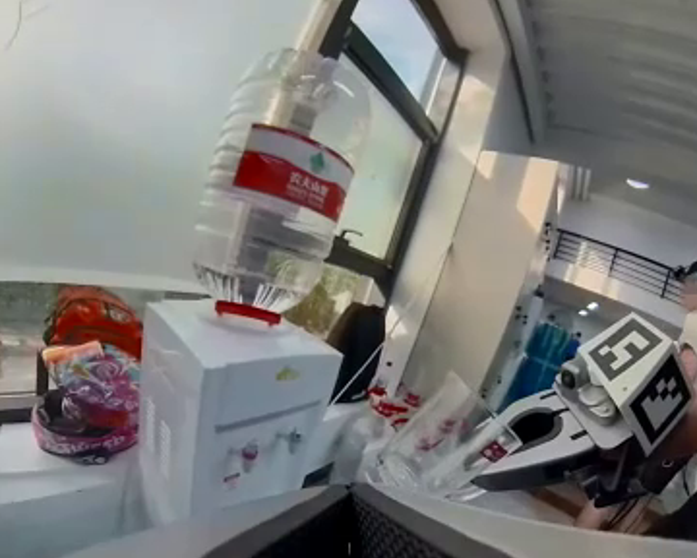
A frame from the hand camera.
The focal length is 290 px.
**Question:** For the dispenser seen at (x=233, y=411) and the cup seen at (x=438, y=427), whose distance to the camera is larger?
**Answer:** I think the dispenser.

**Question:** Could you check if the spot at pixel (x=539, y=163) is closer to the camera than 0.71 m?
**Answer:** no

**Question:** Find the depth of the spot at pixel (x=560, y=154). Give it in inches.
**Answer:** Roughly 93.9 in.

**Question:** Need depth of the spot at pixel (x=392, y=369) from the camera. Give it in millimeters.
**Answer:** It's roughly 1567 mm from the lens.

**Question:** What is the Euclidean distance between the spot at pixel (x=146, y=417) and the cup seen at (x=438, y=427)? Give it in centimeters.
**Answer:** My estimate is 59.2 cm.

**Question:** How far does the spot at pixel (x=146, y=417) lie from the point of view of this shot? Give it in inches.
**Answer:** About 19.2 in from the camera.

